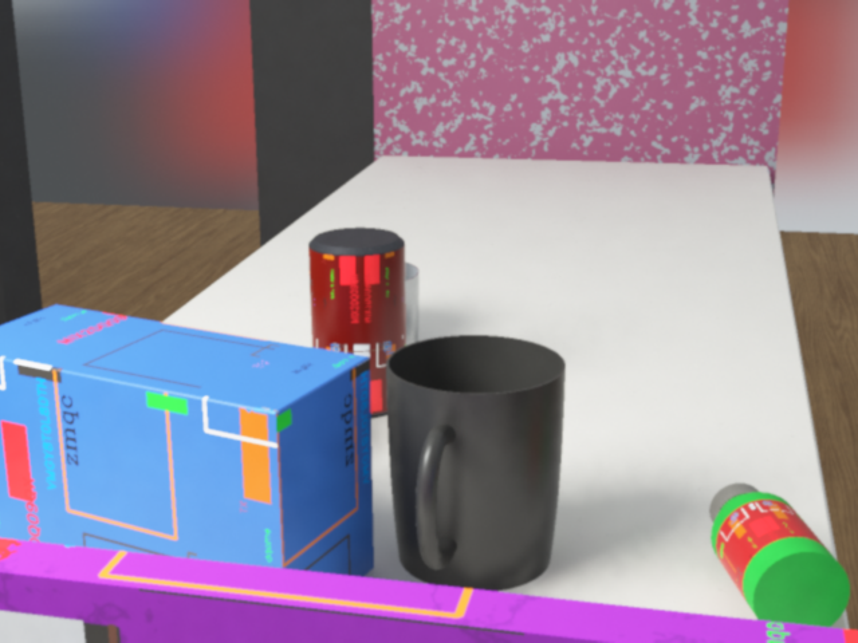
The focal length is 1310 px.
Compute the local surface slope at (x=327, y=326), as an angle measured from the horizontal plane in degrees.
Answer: Approximately 90°
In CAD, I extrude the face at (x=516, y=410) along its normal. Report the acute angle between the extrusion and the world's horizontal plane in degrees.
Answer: Approximately 0°
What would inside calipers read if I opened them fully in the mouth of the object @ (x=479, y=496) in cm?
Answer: Approximately 9.0 cm
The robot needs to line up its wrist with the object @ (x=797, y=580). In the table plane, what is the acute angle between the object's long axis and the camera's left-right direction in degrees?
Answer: Approximately 84°
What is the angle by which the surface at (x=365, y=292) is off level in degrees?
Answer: Approximately 90°
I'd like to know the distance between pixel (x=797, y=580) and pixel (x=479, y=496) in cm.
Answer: Approximately 15.4 cm
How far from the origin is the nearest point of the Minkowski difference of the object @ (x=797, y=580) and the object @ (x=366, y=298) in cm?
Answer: Approximately 26.2 cm
